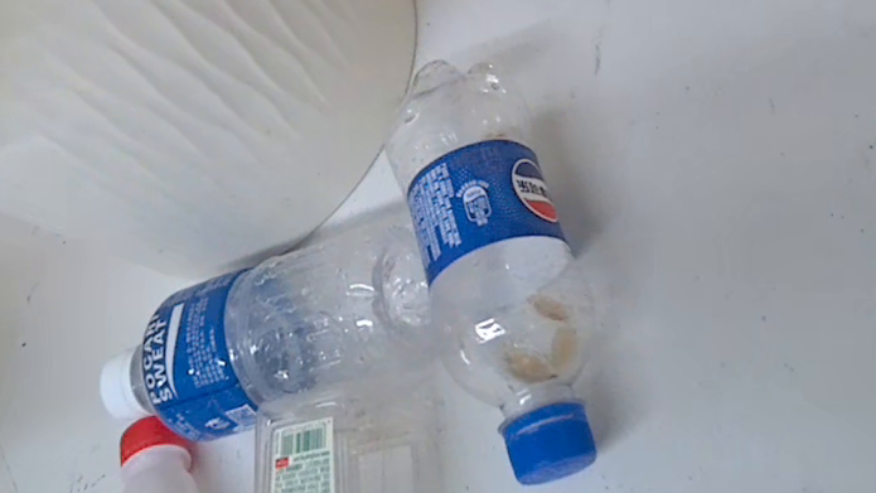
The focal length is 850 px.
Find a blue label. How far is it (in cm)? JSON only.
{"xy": [478, 202], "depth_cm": 32.0}
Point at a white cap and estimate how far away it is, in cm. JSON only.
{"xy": [116, 381], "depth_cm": 39.0}
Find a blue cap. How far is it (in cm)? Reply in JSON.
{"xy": [553, 449], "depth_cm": 28.6}
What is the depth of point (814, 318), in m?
0.299
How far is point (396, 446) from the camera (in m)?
0.357
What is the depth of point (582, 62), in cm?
39.3
